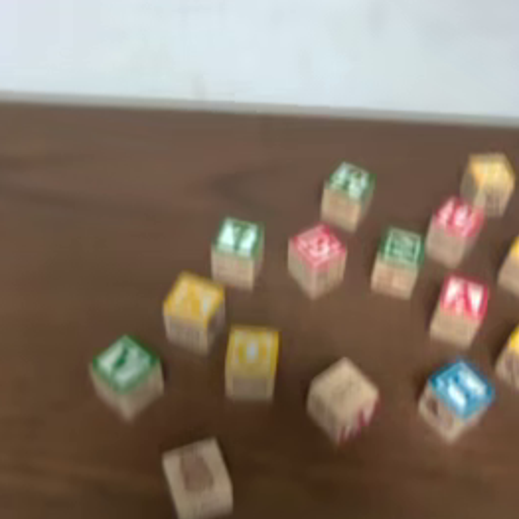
will need to grip the yellow-faced cube at (194, 300), how wide is it
[inches] Use a full sentence.
Measured across, the yellow-faced cube at (194, 300) comes to 1.5 inches.
Work out how far the white picture cube at (200, 484) is from the yellow-faced cube at (194, 300). [inches] Use a full sentence.
The white picture cube at (200, 484) and the yellow-faced cube at (194, 300) sit about 4.8 inches from each other.
what depth is the white picture cube at (200, 484) at
[inches] Use a full sentence.
The depth of the white picture cube at (200, 484) is 13.2 inches.
How far back from the lens is the yellow-faced cube at (194, 300)? [inches] Use a full sentence.
The distance between the camera and the yellow-faced cube at (194, 300) comes out to 15.8 inches.
